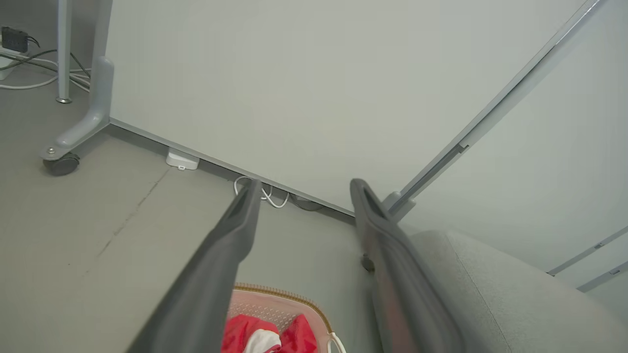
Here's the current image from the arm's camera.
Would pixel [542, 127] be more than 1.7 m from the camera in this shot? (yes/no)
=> No.
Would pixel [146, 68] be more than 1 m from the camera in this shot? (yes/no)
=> No.
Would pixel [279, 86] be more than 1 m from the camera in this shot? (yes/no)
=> No.
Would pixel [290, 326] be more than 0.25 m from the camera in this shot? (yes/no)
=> Yes.
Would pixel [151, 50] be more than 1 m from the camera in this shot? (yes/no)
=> No.
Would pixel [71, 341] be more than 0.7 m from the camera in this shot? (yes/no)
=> No.
